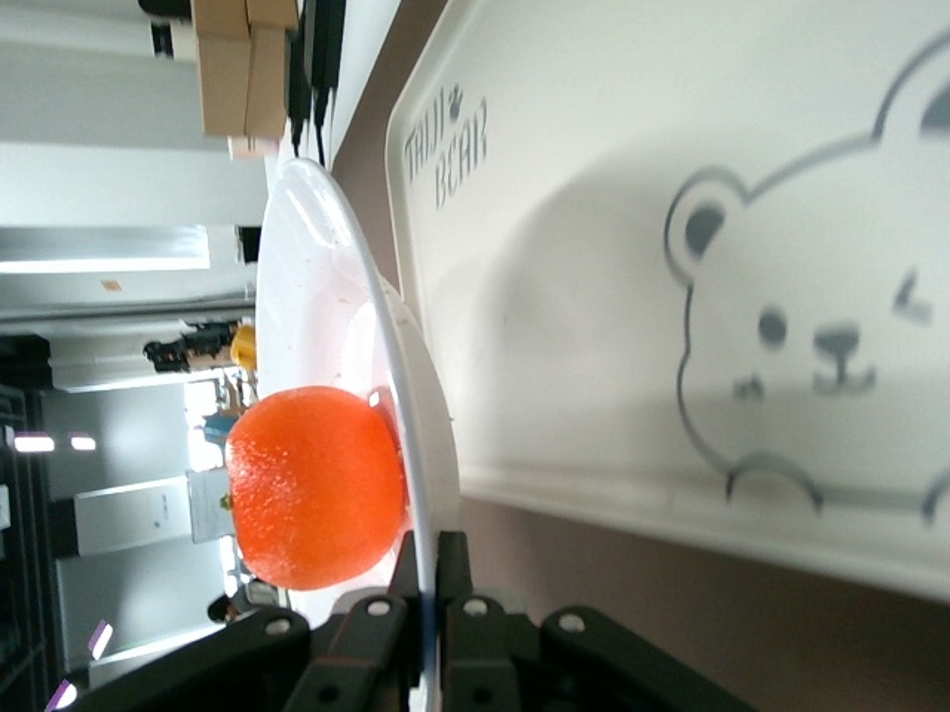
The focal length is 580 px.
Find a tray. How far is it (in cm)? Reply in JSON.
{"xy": [624, 223], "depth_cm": 20.9}
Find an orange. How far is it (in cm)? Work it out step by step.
Position in the image: (315, 488)
Edge pixels: (295, 390), (337, 584)
Span in the image = sqrt((337 - 295)^2 + (584 - 390)^2) = 198 px
Actual span ≈ 6.5 cm
Distance = focal length * actual span / span in the image = 580 * 6.5 / 198 = 19.0 cm
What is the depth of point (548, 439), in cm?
27.1
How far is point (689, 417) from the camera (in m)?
0.188
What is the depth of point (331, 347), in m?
0.249
